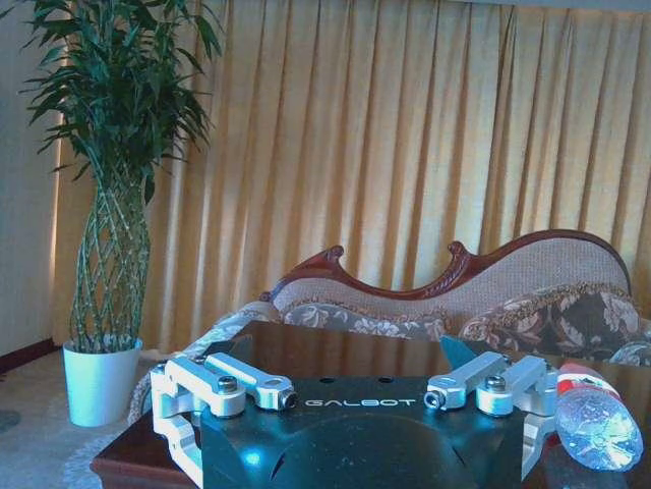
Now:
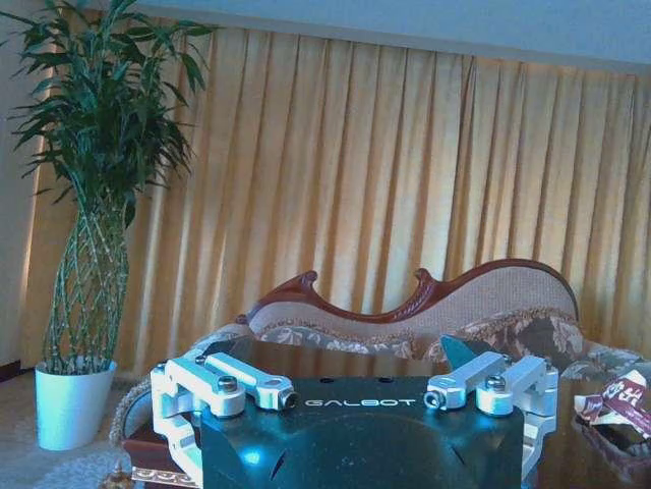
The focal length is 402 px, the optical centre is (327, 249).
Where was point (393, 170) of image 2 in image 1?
[423, 136]
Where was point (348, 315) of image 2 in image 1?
[377, 292]
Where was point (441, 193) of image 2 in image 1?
[477, 159]
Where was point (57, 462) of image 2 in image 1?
[88, 438]
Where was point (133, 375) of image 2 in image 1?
[159, 353]
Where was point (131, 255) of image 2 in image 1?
[153, 231]
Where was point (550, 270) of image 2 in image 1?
[599, 241]
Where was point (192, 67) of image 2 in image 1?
[207, 32]
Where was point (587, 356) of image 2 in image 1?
[644, 335]
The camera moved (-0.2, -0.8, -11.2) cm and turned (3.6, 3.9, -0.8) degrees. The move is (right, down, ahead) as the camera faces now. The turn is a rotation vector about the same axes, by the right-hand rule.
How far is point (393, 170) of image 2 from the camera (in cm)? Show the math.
Same point in image 1: (423, 136)
Lens distortion: small
With the camera's turn undone = (423, 136) rotated by (-3.6, -3.9, 0.8) degrees = (395, 165)
Parallax in y = 165 - 170 = -5 px, too small to triangulate
Estimated depth ≈ 255.4 cm
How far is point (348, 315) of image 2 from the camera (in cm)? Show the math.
Same point in image 1: (377, 292)
Lens distortion: small
With the camera's turn undone = (377, 292) rotated by (-3.6, -3.9, 0.8) degrees = (349, 318)
Parallax in y = 318 - 315 = 3 px, too small to triangulate
Estimated depth ≈ 200.0 cm
